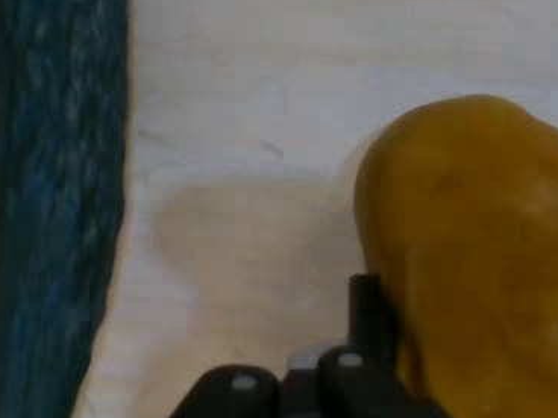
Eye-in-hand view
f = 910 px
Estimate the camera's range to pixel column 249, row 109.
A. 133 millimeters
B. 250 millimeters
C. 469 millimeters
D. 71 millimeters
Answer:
B. 250 millimeters
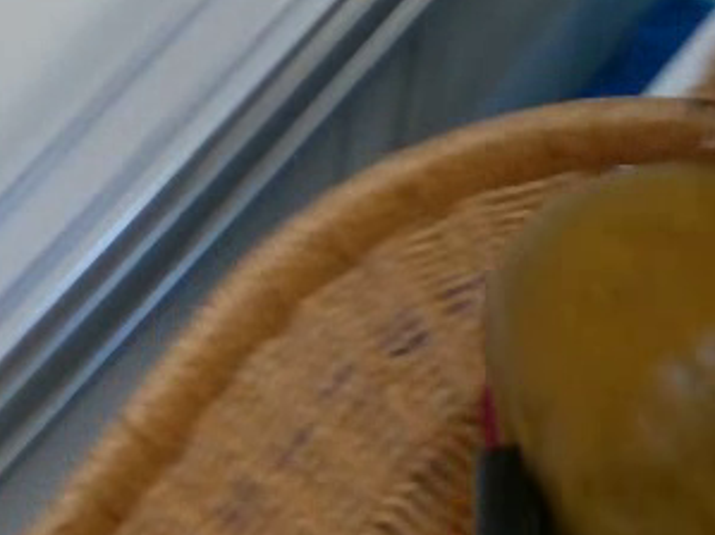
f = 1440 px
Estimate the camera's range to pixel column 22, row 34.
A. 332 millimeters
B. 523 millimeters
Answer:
B. 523 millimeters
